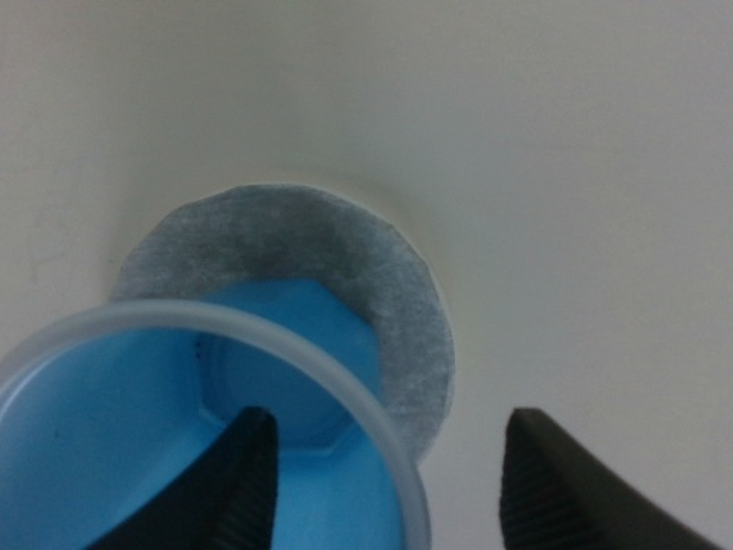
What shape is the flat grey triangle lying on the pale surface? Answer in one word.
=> Circle
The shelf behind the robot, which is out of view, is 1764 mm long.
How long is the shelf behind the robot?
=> The shelf behind the robot is 1764 mm long.
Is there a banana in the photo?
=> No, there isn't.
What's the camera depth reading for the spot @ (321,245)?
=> 6.4in
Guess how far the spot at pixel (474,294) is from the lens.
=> 6.7in
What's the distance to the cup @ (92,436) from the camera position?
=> 6.2in
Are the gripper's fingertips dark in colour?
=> Yes, the gripper's fingertips are dark.
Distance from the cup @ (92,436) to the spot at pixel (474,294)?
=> 3.8in
